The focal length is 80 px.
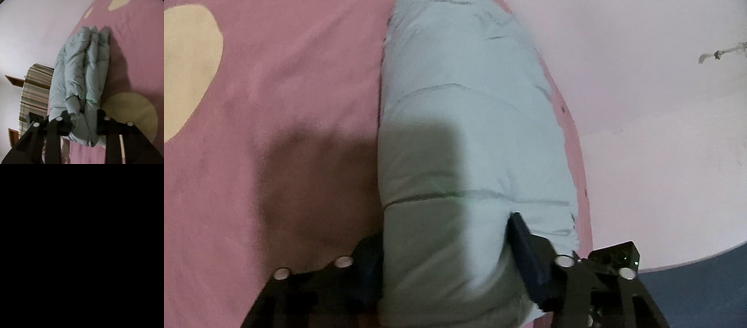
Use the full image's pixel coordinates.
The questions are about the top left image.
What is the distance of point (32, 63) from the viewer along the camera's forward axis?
1.047m

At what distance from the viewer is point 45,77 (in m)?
1.140

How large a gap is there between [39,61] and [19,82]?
6.293ft

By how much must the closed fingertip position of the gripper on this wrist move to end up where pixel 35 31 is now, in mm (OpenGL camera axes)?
(-461, 549, -419)

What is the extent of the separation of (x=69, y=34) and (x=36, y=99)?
928mm

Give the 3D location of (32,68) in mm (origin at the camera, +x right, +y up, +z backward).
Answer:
(-797, 225, -1065)

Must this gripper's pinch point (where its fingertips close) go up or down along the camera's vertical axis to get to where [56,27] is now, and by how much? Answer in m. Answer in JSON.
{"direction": "up", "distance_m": 0.530}

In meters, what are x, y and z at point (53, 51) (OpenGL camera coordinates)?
(-0.341, 0.370, -0.845)

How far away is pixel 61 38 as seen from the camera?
2.193 ft

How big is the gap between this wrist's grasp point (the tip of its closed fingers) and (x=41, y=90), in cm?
109.0

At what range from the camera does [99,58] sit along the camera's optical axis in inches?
5.30

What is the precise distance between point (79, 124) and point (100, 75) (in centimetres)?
8.0

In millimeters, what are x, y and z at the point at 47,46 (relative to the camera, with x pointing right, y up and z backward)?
(-400, 407, -769)

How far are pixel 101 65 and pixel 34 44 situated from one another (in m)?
0.928

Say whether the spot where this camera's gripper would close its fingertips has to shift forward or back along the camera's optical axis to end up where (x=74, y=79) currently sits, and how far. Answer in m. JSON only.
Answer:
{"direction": "back", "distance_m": 0.023}

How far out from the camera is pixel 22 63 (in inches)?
40.64

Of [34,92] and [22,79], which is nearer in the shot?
[34,92]

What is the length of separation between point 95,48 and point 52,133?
134mm

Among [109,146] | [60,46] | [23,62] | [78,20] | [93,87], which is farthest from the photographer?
[23,62]

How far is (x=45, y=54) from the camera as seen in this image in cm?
88.9

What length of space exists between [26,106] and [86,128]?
1107mm

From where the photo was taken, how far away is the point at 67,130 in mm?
66

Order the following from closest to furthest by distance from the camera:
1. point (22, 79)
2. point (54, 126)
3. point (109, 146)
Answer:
point (109, 146) → point (54, 126) → point (22, 79)

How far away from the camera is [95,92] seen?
0.332 ft

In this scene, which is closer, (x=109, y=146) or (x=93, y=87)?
(x=109, y=146)

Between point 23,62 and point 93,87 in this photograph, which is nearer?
point 93,87

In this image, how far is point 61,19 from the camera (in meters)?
0.465
